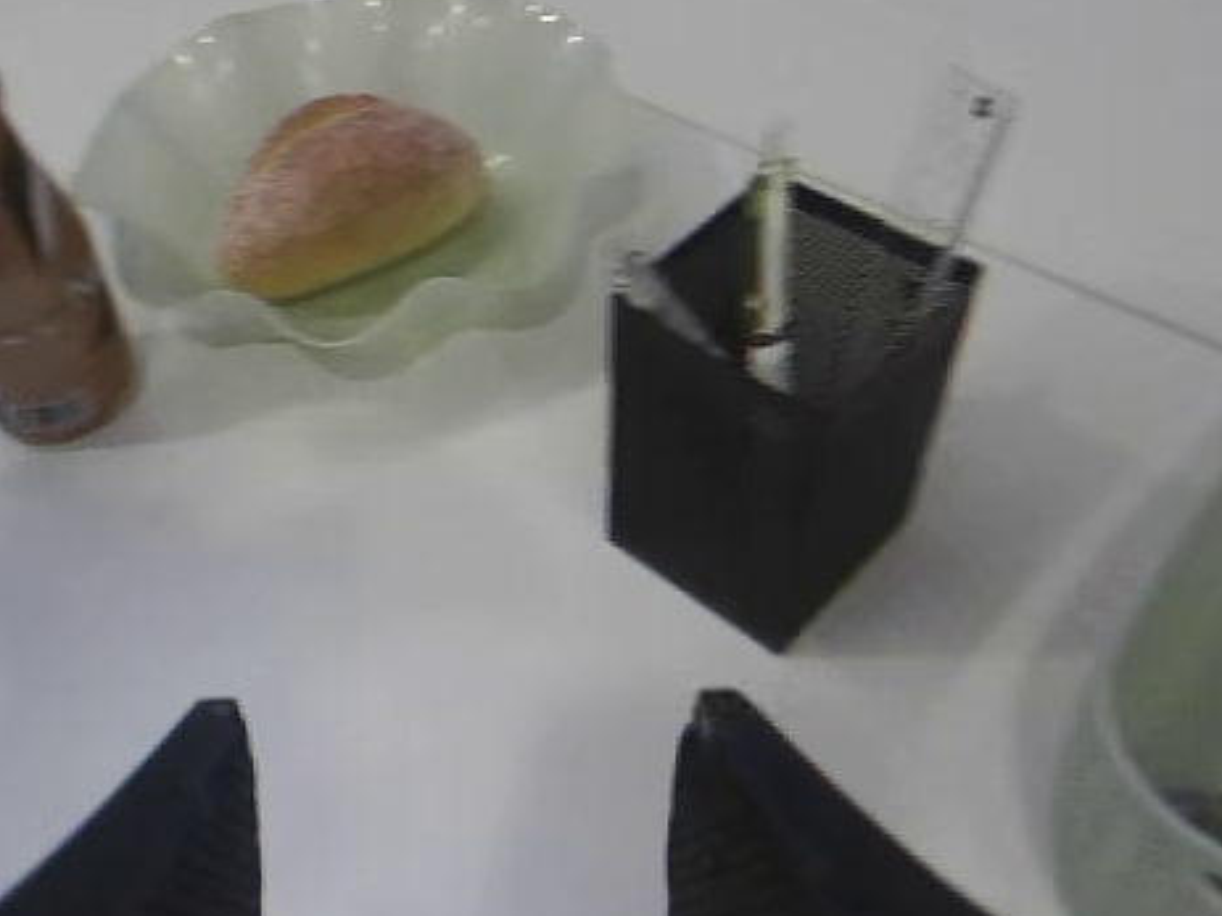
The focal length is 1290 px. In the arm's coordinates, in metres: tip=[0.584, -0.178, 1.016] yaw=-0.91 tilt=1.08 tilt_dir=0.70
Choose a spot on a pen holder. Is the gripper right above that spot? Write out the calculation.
Pen holder: at (753, 494)
Spot straight below the gripper: below the image
Offset right in the image ~ 0.074 m
Offset up in the image ~ 0.154 m
Image right, in the arm's axes = (cos(yaw), sin(yaw)) = (cos(-0.91), sin(-0.91)) = (0.614, -0.790)
Image up, in the arm's axes = (-sin(yaw), cos(yaw)) = (0.790, 0.614)
Move = offset right * image right + offset up * image up = 0.074 * (0.614, -0.790) + 0.154 * (0.790, 0.614) = (0.167, 0.036) m
Target = tip + move = (0.584, -0.178) + (0.167, 0.036) = (0.751, -0.142) m
Distance to move = sqrt(0.167**2 + 0.036**2) = 0.171 m
Lined up (within 0.02 m)? 0.171 >= 0.02, so no
